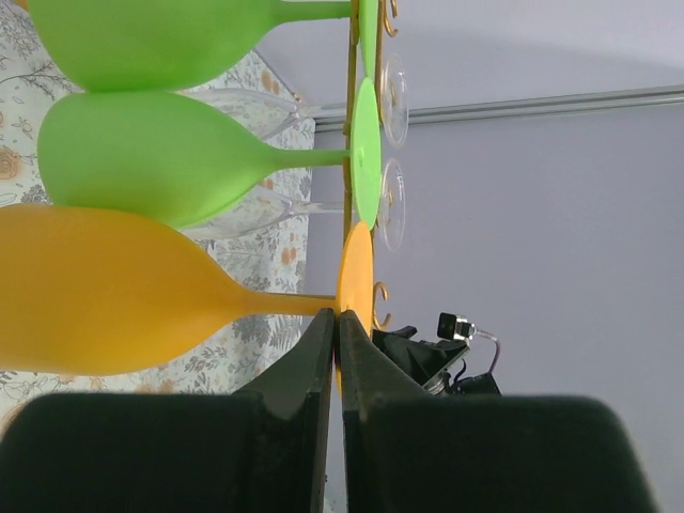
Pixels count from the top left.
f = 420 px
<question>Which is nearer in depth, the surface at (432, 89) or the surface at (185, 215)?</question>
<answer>the surface at (185, 215)</answer>
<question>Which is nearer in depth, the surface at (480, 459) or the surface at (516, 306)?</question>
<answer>the surface at (480, 459)</answer>
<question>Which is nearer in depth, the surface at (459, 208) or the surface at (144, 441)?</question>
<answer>the surface at (144, 441)</answer>
